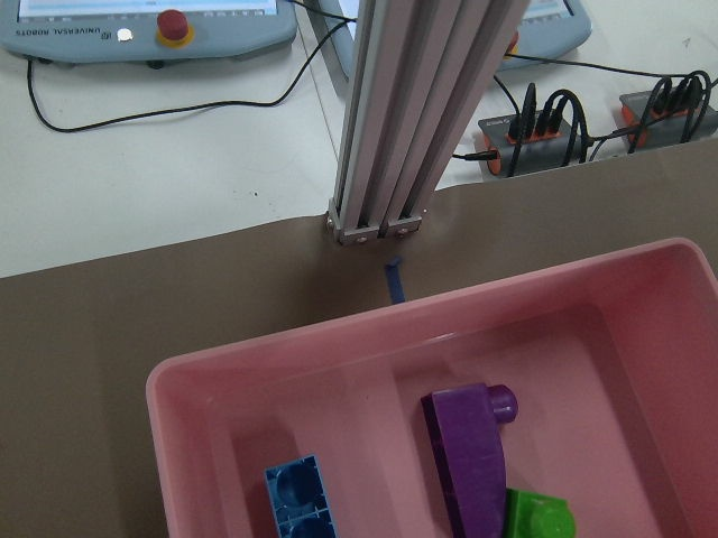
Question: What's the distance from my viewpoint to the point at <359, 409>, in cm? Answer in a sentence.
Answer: The camera sees the point at <359, 409> at a depth of 35.8 centimetres.

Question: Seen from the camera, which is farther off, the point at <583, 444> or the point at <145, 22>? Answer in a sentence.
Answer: For the point at <583, 444> versus the point at <145, 22>, the deeper object is the point at <145, 22>.

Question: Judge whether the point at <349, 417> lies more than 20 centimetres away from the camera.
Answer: yes

